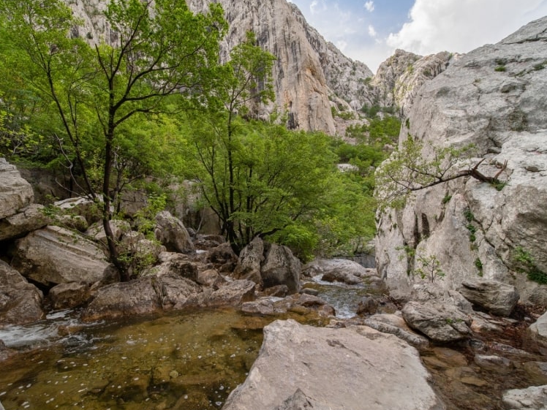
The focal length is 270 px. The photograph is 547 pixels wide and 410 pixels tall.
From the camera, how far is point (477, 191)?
9.56m

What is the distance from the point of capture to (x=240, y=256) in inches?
473

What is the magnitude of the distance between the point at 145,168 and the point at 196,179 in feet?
11.5

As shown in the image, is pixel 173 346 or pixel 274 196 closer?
pixel 173 346

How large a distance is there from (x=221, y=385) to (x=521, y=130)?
1402 centimetres

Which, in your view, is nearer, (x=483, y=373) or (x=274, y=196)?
(x=483, y=373)

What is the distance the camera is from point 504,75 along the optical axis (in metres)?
14.2

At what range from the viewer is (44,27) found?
618 cm

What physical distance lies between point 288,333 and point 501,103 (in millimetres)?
13703

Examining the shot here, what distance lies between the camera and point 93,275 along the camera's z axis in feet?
27.7

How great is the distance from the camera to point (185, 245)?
46.2ft

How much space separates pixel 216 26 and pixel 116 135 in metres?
5.01

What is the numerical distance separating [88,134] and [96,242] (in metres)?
6.56

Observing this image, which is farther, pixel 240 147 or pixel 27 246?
pixel 240 147

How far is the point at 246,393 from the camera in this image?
10.9 feet

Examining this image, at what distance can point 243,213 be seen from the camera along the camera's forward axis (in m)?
11.9

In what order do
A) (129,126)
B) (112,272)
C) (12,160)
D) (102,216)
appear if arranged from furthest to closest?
1. (12,160)
2. (129,126)
3. (112,272)
4. (102,216)

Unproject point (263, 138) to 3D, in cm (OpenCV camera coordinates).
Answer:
(-61, -311, 1274)

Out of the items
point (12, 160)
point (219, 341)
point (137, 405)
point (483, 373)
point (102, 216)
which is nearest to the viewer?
point (137, 405)

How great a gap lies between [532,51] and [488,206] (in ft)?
37.6

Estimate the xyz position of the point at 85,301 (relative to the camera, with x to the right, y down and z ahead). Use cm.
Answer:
(-591, 301, 765)

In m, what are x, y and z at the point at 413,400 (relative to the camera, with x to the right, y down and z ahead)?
(1.86, 2.67, 3.82)

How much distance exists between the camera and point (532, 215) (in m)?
7.68
